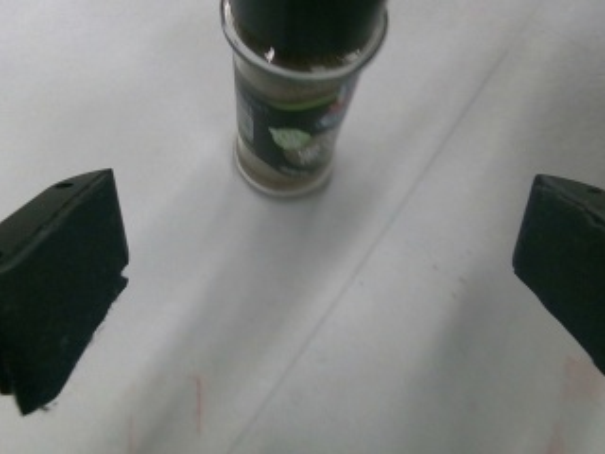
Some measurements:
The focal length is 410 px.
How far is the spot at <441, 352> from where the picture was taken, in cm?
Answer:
The spot at <441, 352> sits about 15.5cm away.
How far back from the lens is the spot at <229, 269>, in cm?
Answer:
Looks like 15.7cm.
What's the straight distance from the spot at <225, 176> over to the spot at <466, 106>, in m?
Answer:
It's about 0.118m.
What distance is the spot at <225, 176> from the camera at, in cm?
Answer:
It's 17.0cm away.
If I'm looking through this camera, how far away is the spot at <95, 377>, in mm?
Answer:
I'd estimate 139mm.
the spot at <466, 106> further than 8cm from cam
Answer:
yes
